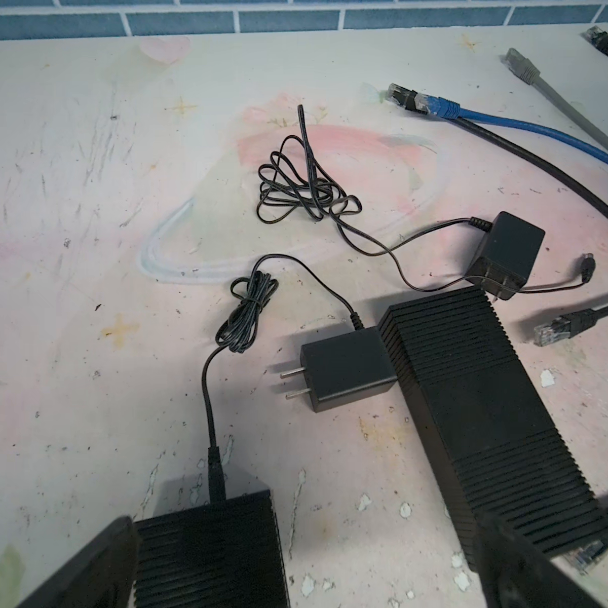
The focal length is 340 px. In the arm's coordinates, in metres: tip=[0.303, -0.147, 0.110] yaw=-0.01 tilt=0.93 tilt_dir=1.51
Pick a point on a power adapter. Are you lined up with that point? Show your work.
Power adapter: pixel (346, 368)
Where the gripper would land if lowered straight down: (285, 524)
Offset right in the picture ≈ 0.032 m
Offset up in the picture ≈ 0.073 m
Picture right, in the arm's axes = (cos(yaw), sin(yaw)) = (cos(-0.01), sin(-0.01)) = (1.000, -0.010)
Picture up, in the arm's axes = (-sin(yaw), cos(yaw)) = (0.010, 1.000)
Move = offset right × picture right + offset up × picture up = 0.032 × (1.000, -0.010) + 0.073 × (0.010, 1.000) = (0.033, 0.073) m
Target = tip + move = (0.303, -0.147) + (0.033, 0.073) = (0.336, -0.074) m
Distance to move = √(0.033² + 0.073²) = 0.080 m
Lined up (within 0.02 m)? 0.080 ≥ 0.02, so no
